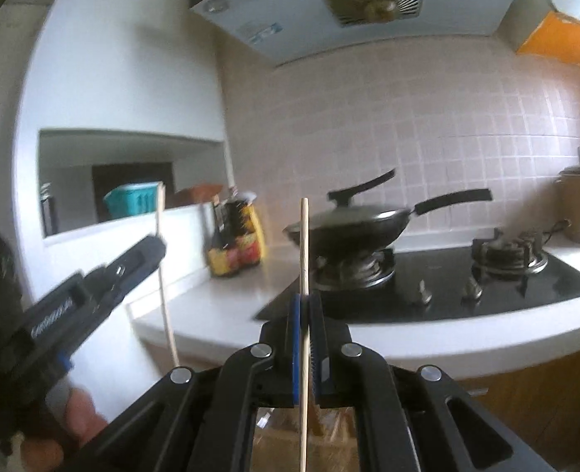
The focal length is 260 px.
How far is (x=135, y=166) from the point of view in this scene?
0.937 meters

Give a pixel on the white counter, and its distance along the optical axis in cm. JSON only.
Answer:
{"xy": [231, 297], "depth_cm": 62.7}

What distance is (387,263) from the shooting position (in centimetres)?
58.8

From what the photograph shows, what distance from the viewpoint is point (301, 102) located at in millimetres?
854

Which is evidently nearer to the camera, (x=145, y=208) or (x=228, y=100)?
(x=145, y=208)

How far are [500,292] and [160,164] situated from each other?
51.45 inches

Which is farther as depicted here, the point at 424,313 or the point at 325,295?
the point at 325,295

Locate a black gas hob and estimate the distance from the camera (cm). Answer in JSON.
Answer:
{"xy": [451, 284], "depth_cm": 44.4}

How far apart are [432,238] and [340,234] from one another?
1.474 ft

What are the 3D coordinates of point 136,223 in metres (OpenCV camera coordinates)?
(-0.417, -0.034, 0.605)

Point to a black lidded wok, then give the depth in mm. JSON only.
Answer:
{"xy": [347, 222], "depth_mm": 476}

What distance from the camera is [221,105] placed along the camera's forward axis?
96.0cm

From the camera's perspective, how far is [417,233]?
0.789 metres

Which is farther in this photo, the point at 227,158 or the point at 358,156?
the point at 227,158

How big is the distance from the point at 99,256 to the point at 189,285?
316 millimetres

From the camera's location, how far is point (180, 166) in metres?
1.102

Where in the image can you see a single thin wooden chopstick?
[304,250]

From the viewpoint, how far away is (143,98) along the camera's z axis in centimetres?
60.7

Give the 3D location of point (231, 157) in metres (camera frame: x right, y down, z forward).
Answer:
(-0.248, -0.326, 1.014)

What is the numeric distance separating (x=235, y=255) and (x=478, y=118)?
0.949m

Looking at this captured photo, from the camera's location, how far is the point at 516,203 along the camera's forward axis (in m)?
0.617
